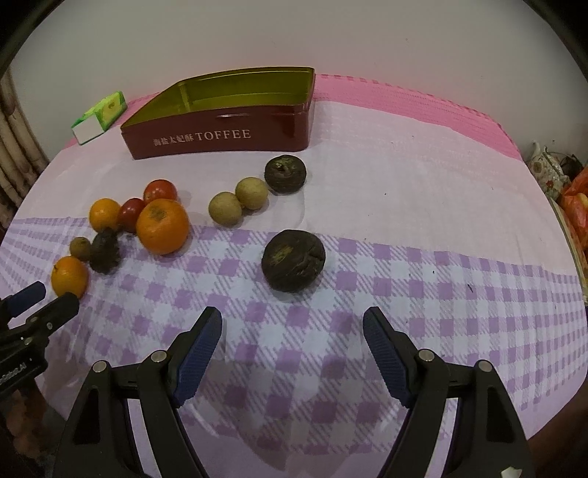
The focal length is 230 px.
Of the dark wrinkled fruit @ (293, 265) and point (395, 332), the one farther from the camera is the dark wrinkled fruit @ (293, 265).
Of point (275, 173) and the empty toffee tin @ (221, 142), the one farther from the camera is the empty toffee tin @ (221, 142).
Of point (377, 81) and point (106, 166), the one farther from the camera is point (377, 81).
Of point (266, 193) and point (220, 383), the one farther from the camera is point (266, 193).
From where the picture was taken, point (303, 167) is about 0.17 m away.
The dark wrinkled fruit @ (293, 265) lies at a distance from point (220, 383) of about 0.08 m.
The distance of point (395, 332) from the empty toffee tin @ (221, 142) is about 0.22 m.
